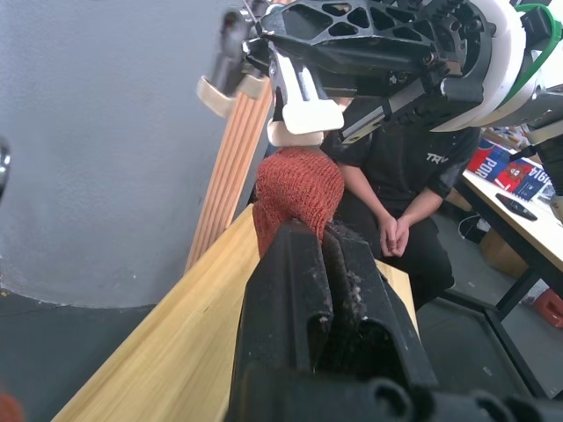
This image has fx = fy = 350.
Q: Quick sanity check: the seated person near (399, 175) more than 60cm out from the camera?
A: yes
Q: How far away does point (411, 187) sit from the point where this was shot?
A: approx. 100.5cm
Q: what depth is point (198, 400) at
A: approx. 30.7cm
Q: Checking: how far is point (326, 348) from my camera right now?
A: approx. 6.6cm
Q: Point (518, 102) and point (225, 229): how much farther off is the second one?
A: approx. 39.4cm
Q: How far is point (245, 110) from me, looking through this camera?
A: approx. 45.9cm
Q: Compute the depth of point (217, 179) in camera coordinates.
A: approx. 51.8cm
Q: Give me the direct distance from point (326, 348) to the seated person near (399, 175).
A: approx. 99.0cm
